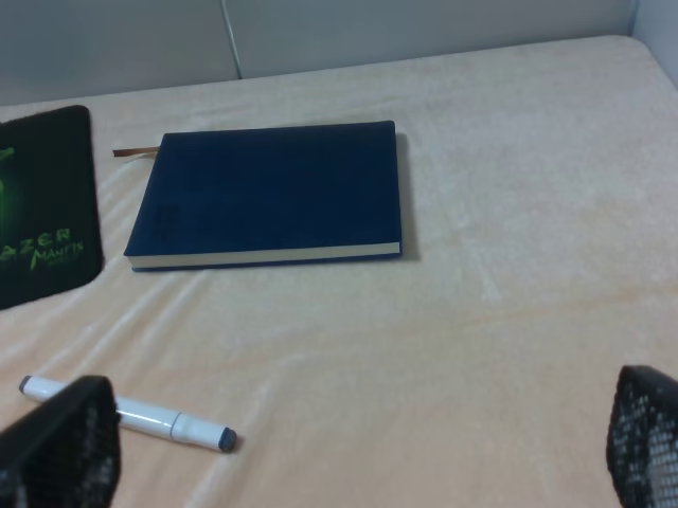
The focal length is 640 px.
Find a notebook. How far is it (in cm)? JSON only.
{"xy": [290, 195], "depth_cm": 52.1}
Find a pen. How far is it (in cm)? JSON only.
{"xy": [175, 425], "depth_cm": 39.0}
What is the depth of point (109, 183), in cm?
58.0
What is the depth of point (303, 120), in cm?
62.1
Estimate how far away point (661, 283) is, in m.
0.448
